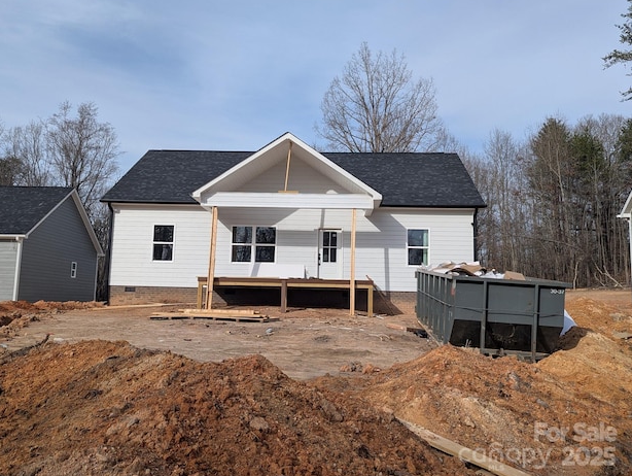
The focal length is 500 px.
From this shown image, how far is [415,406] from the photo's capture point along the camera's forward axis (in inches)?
221

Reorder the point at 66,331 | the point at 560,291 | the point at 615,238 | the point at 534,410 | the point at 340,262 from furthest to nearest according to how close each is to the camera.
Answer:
the point at 615,238 → the point at 340,262 → the point at 66,331 → the point at 560,291 → the point at 534,410

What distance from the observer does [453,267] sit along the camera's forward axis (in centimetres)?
1086

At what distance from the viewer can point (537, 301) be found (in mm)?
8515

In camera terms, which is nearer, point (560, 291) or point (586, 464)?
point (586, 464)

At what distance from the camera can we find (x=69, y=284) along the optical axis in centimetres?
2441

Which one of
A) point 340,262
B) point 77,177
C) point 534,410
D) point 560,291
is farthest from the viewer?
point 77,177

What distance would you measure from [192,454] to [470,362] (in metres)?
4.49

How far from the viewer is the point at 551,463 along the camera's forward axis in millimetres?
4842

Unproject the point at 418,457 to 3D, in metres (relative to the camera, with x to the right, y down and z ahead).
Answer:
(0.86, 1.85, 4.24)

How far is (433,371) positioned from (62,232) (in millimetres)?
21966

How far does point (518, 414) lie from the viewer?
562 cm

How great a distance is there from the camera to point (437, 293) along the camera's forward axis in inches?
405

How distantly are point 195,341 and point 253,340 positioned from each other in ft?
4.14

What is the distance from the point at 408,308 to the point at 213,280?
22.4 feet

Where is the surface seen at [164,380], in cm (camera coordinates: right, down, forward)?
(-157, 147, 515)

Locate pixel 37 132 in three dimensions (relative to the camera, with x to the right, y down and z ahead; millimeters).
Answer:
(-23216, -8798, 41364)

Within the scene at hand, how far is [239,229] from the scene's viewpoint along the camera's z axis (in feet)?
59.6

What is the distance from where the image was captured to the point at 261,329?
12470 mm

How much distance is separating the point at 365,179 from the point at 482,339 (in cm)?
1213

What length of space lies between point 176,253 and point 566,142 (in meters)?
30.7

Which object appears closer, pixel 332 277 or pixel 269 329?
pixel 269 329

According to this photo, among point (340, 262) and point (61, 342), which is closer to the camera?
point (61, 342)
